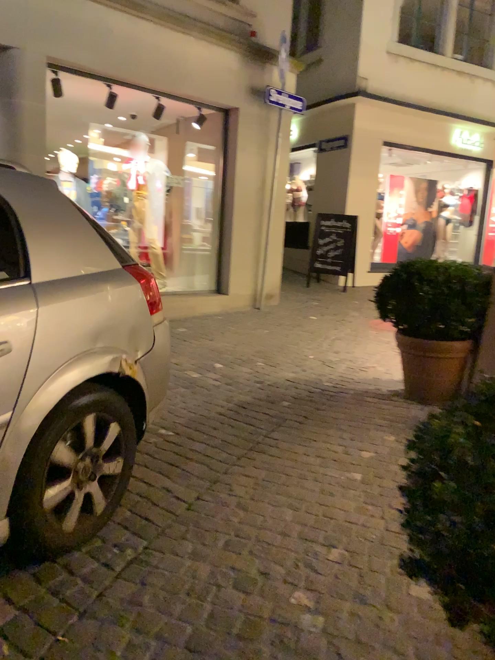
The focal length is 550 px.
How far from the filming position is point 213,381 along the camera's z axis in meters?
4.20

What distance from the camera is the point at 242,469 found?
279 centimetres

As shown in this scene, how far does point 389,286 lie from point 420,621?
2389mm

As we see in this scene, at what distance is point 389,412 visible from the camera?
11.9 feet

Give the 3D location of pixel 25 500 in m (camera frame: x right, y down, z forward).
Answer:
(-0.71, 0.57, 1.75)

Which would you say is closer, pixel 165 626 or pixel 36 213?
pixel 165 626

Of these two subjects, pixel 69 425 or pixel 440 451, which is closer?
pixel 440 451

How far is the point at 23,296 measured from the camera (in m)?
1.75

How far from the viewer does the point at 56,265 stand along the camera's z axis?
6.29 feet

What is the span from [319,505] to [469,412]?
1.51 meters

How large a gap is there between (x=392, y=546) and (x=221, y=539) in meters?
0.67

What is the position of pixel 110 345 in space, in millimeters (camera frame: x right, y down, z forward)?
(-520, 87, 2094)

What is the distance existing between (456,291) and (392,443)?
1151 millimetres

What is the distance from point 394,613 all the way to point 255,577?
48cm

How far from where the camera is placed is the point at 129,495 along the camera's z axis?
2455mm

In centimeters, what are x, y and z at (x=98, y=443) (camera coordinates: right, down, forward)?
(-58, 47, 212)

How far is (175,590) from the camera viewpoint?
1.86m

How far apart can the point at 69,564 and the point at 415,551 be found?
56.9 inches

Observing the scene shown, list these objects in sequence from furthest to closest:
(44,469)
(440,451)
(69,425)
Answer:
(69,425) > (44,469) > (440,451)

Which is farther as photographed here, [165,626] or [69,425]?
[69,425]

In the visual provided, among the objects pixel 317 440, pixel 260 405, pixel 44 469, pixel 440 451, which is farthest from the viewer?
pixel 260 405

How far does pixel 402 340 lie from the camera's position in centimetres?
377

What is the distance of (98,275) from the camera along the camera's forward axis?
207 centimetres
